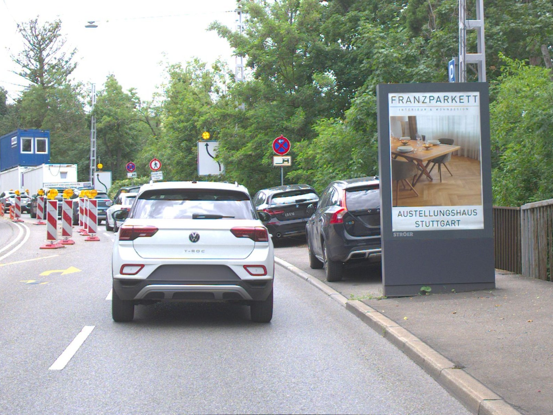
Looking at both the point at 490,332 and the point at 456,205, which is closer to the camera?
the point at 490,332

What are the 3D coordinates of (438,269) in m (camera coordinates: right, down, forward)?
(2.00, 0.76, 14.64)

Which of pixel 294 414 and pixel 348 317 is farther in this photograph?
pixel 348 317

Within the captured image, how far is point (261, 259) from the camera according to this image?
12.2 m

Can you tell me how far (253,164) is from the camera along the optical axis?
45523 millimetres

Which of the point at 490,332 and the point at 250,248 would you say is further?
the point at 250,248

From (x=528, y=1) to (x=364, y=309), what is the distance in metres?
20.9

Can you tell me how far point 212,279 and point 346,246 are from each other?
18.7 feet

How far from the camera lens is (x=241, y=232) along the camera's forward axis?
12.1 m

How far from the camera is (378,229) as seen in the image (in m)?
17.5

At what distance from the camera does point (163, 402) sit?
8455 millimetres

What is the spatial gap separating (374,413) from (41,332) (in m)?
5.26

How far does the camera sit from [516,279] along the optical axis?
16088 mm

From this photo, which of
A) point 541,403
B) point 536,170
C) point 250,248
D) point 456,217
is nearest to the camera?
point 541,403

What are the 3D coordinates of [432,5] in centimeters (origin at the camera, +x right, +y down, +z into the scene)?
(521, -671, 3954)

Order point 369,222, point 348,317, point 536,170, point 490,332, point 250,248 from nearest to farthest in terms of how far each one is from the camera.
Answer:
point 490,332 → point 250,248 → point 348,317 → point 369,222 → point 536,170

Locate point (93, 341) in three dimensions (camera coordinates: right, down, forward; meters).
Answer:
(-1.76, 1.28, 11.43)

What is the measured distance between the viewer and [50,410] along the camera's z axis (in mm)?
8050

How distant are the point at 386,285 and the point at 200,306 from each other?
18.2ft

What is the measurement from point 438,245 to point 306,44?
3159cm

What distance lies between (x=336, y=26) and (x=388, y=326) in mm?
36135

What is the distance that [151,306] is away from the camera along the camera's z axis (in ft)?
41.5

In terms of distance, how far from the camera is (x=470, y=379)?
869 cm
